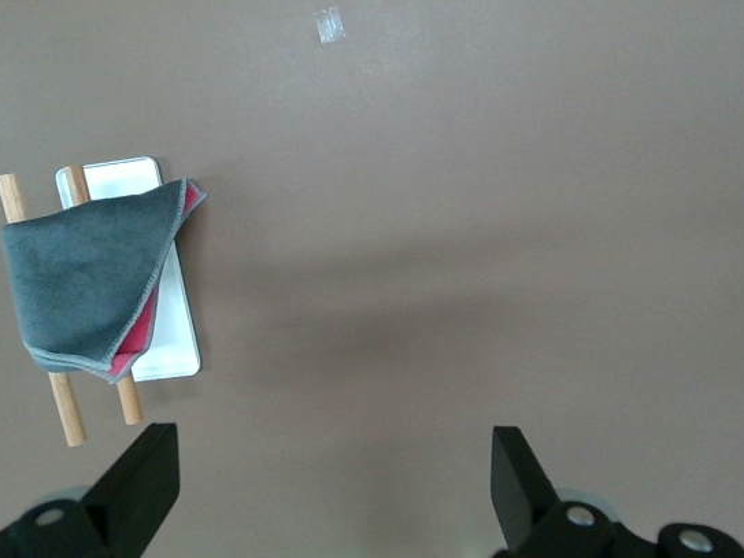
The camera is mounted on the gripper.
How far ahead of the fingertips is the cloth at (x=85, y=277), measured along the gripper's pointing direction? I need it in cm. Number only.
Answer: 28.4
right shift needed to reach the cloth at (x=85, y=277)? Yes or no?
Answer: No.
